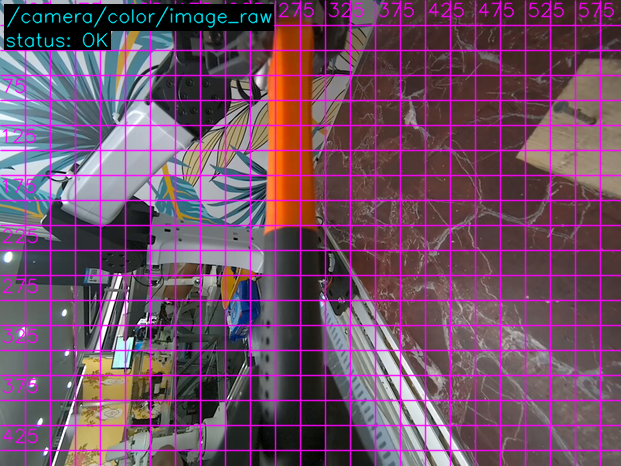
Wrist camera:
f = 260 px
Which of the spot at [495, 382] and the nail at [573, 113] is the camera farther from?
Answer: spot at [495, 382]
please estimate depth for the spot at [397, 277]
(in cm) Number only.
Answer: 40.9
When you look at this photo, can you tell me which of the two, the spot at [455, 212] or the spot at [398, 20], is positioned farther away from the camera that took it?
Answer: spot at [398, 20]
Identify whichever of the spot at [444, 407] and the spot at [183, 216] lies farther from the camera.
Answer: spot at [183, 216]
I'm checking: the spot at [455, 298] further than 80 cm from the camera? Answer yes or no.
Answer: no
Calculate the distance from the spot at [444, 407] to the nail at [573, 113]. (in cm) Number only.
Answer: 30.0
